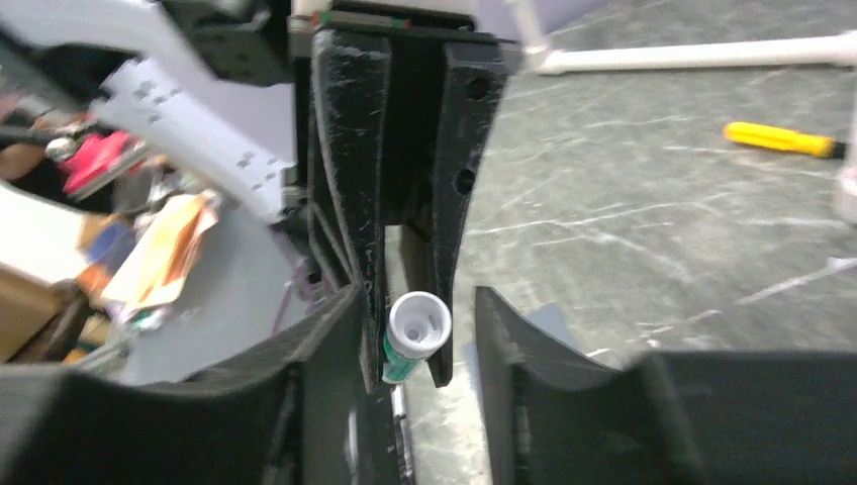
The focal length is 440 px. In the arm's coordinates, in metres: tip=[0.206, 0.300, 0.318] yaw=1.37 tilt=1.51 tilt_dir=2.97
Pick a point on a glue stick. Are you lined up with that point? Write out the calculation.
Glue stick: pixel (420, 317)
Going straight down, the gripper lands at: (419, 295)
Error right in the picture ≈ 0.001 m
Error up in the picture ≈ -0.009 m
Picture right, in the arm's axes = (cos(yaw), sin(yaw)) = (cos(1.37), sin(1.37)) = (0.199, 0.980)
Picture up, in the arm's axes = (-sin(yaw), cos(yaw)) = (-0.980, 0.199)
Move = error right × picture right + error up × picture up = 0.001 × (0.199, 0.980) + (-0.009) × (-0.980, 0.199) = (0.009, -0.001) m
Target = tip + move = (0.206, 0.300) + (0.009, -0.001) = (0.215, 0.299) m
Distance to move = √(0.009² + (-0.001)²) = 0.009 m
Lined up (within 0.02 m)? 0.009 < 0.02, so yes
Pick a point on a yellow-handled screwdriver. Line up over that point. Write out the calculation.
Yellow-handled screwdriver: pixel (748, 133)
Going straight down, the gripper lands at: (419, 295)
Error right in the picture ≈ 0.218 m
Error up in the picture ≈ 0.273 m
Picture right, in the arm's axes = (cos(yaw), sin(yaw)) = (cos(1.37), sin(1.37)) = (0.199, 0.980)
Picture up, in the arm's axes = (-sin(yaw), cos(yaw)) = (-0.980, 0.199)
Move = error right × picture right + error up × picture up = 0.218 × (0.199, 0.980) + 0.273 × (-0.980, 0.199) = (-0.224, 0.268) m
Target = tip + move = (0.206, 0.300) + (-0.224, 0.268) = (-0.018, 0.568) m
Distance to move = √((-0.224)² + 0.268²) = 0.349 m
Lined up already (within 0.02 m)? 0.349 ≥ 0.02, so no
